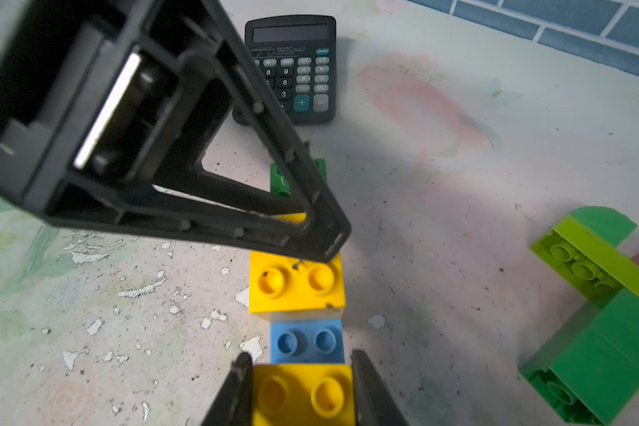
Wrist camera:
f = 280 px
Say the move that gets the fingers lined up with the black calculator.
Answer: Approximately 11 mm to the left and 96 mm up.
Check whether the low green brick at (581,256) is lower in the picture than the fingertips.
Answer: Nope.
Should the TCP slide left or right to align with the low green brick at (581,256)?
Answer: Confirmed: right.
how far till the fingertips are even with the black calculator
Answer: 354 mm forward.
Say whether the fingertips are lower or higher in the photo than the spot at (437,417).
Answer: The fingertips are higher in the photo.
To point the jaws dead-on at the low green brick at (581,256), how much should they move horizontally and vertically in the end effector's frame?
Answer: The in-plane displacement from the gripper axis to the low green brick at (581,256) amounts to 202 mm to the right and 35 mm down.
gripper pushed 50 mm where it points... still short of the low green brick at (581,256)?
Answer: yep
